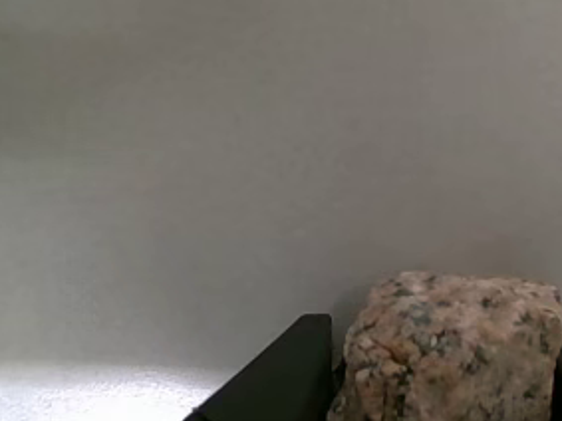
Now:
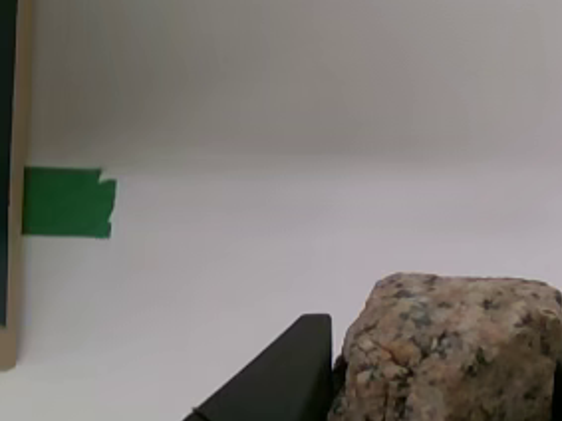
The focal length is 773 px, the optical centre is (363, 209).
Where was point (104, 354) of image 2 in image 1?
out of view
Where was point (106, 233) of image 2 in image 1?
out of view
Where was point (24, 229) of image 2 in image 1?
out of view
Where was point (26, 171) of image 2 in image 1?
out of view
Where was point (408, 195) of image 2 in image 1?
out of view
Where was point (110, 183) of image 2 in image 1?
out of view
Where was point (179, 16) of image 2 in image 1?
out of view
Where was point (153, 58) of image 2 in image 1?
out of view
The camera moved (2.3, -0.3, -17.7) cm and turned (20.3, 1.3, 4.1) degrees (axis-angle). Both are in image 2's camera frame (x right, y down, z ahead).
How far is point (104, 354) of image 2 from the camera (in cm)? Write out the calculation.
Same point in image 1: out of view, so can't triangulate
Depth by eye: about 27.3 cm
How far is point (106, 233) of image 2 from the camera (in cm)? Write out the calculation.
Same point in image 1: out of view, so can't triangulate
Depth by eye: about 28.2 cm
